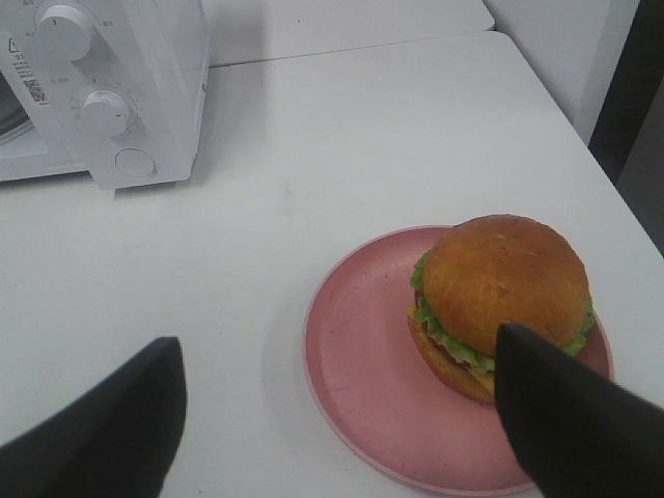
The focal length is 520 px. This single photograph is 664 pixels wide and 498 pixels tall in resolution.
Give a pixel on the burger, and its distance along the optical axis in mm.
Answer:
(501, 302), 311 mm

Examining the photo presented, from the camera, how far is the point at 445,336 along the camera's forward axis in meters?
0.336

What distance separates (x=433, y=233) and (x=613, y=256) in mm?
153

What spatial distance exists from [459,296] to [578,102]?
351 mm

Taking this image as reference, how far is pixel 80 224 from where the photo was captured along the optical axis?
1.705ft

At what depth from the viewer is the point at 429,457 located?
33.7 centimetres

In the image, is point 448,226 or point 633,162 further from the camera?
point 633,162

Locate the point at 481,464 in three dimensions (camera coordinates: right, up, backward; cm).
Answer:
(9.4, -14.7, -32.9)

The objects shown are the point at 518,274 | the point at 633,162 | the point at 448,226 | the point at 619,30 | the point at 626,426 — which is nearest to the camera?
the point at 626,426

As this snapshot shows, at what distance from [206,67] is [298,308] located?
15.37 inches

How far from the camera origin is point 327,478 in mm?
340

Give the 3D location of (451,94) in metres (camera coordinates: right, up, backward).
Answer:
(0.143, 0.161, -0.618)

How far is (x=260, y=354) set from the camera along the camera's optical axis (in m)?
0.405

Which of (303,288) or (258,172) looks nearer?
(303,288)

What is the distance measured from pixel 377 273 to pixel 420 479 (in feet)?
0.531

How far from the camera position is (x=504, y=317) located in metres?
0.310

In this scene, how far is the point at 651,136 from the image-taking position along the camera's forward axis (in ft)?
3.092

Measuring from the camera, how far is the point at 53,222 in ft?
1.722
